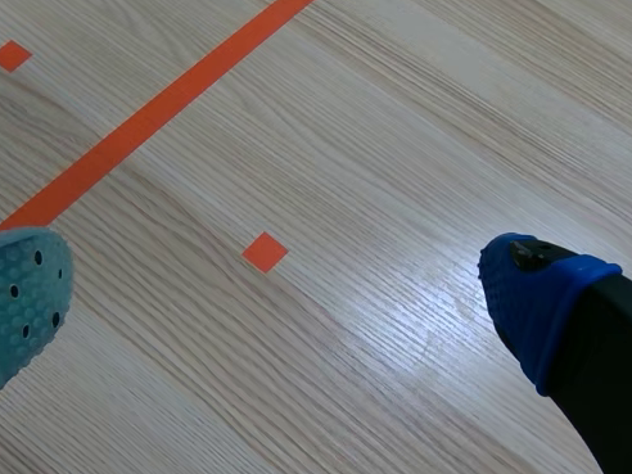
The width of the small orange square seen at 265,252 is 0.8 inches.
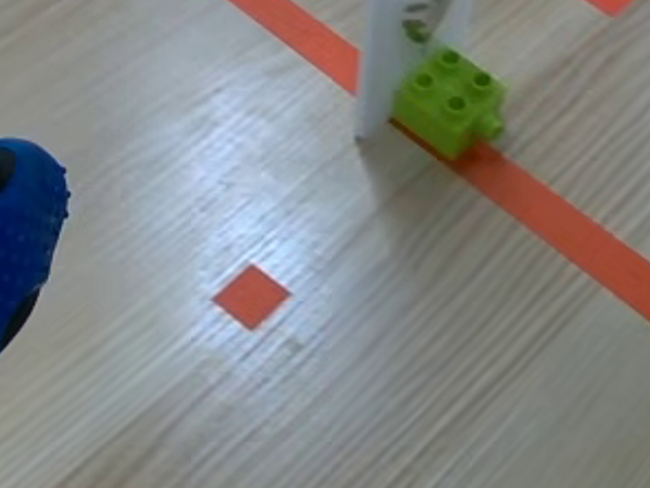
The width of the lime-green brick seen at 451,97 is 1.7 inches.
